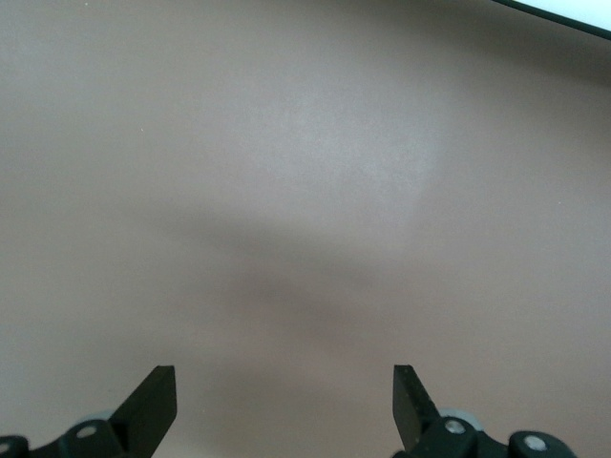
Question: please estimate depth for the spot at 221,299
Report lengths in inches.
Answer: 20.5 inches

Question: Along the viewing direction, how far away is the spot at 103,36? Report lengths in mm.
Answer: 476 millimetres

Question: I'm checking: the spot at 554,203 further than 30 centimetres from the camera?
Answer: yes

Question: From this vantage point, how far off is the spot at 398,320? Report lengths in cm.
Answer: 52.0 centimetres

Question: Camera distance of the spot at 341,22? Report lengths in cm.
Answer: 46.8 centimetres

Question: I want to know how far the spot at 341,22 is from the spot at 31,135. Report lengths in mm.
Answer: 437 millimetres

